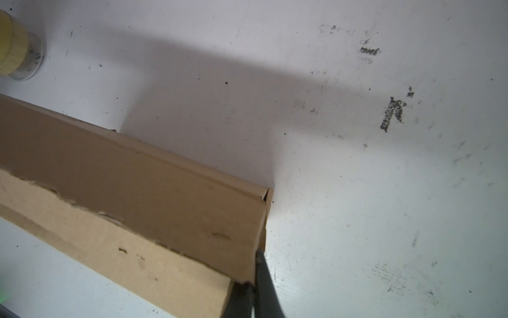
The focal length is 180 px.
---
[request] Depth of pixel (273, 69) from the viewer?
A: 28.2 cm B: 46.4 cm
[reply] A: 28.2 cm
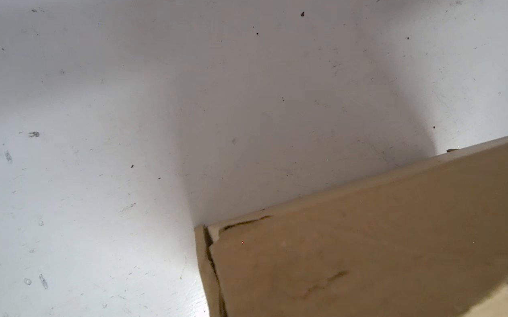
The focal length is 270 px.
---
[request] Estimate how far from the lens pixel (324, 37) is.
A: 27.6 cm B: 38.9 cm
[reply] A: 27.6 cm
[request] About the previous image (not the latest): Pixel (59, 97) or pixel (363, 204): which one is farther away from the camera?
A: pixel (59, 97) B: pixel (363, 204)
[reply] A: pixel (59, 97)
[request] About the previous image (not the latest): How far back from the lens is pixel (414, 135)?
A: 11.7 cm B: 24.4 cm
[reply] B: 24.4 cm
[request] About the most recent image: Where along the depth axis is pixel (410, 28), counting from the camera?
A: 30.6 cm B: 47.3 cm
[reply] A: 30.6 cm
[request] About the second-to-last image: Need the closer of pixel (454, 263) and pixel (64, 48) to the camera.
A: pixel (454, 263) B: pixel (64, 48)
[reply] A: pixel (454, 263)
